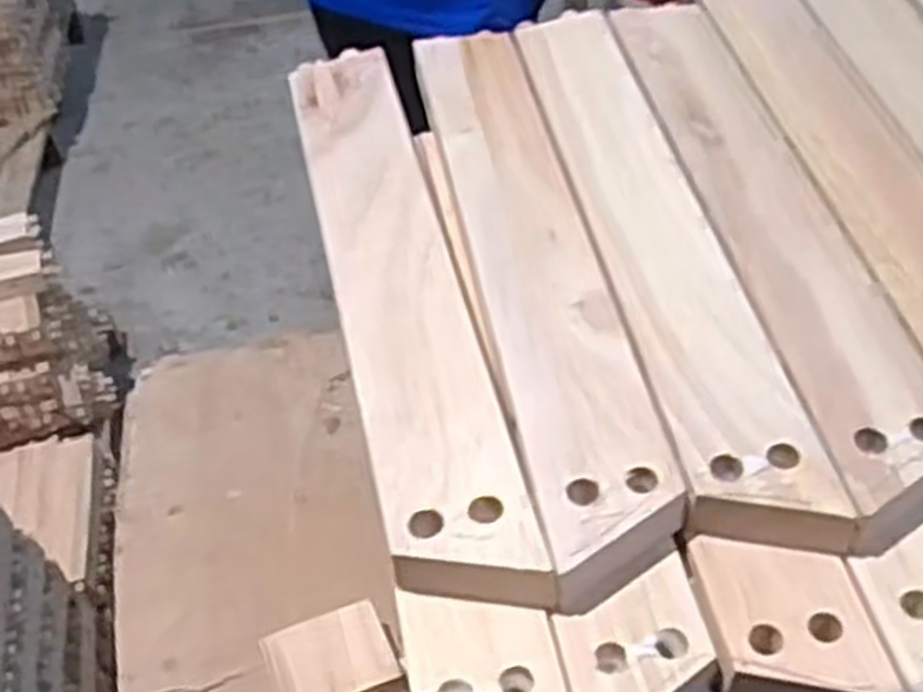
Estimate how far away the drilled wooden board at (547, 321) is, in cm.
40.4
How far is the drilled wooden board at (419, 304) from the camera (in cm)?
39.2
